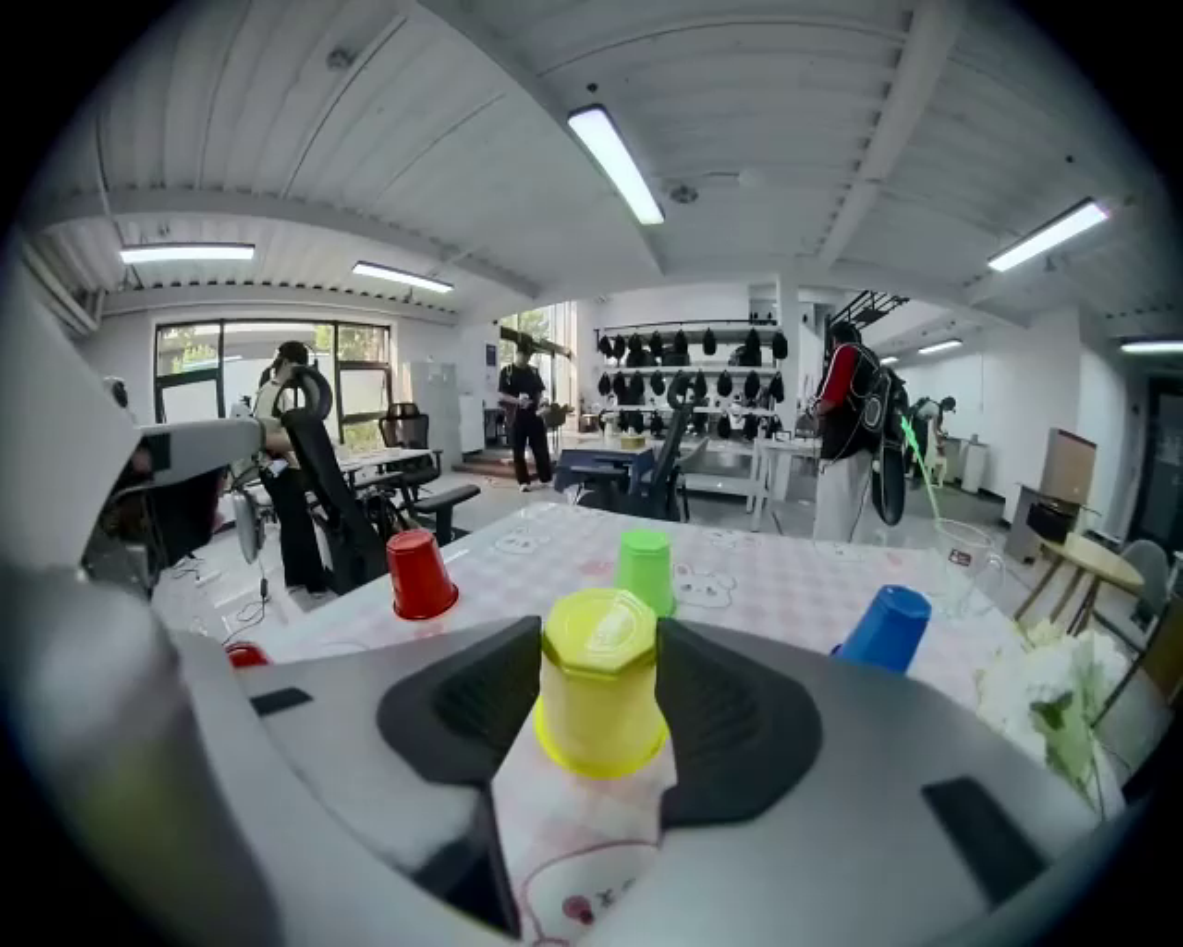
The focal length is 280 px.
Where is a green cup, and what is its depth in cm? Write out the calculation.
Pixel: (642, 563)
Edge pixels: (616, 573), (670, 573)
Apparent span = 670 - 616 = 54 px
Actual span ≈ 4.9 cm
Depth = focal length · actual span / apparent span = 280 · 4.9 / 54 = 25.4 cm
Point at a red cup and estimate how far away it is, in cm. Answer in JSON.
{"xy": [426, 592], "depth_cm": 24.3}
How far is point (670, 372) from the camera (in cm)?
281.7
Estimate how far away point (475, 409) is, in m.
4.898
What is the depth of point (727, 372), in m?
2.553
